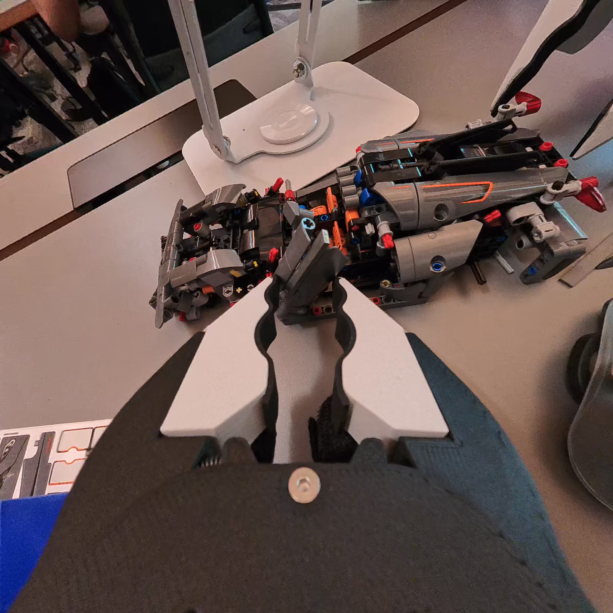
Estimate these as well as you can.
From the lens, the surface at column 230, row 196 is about 19 cm away.
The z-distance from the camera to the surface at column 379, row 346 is 9 cm.
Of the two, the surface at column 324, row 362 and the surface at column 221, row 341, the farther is the surface at column 324, row 362.
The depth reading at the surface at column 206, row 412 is 7 cm.
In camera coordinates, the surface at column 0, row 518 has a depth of 12 cm.
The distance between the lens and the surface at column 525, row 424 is 14 cm.
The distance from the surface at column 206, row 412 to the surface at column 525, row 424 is 16 cm.
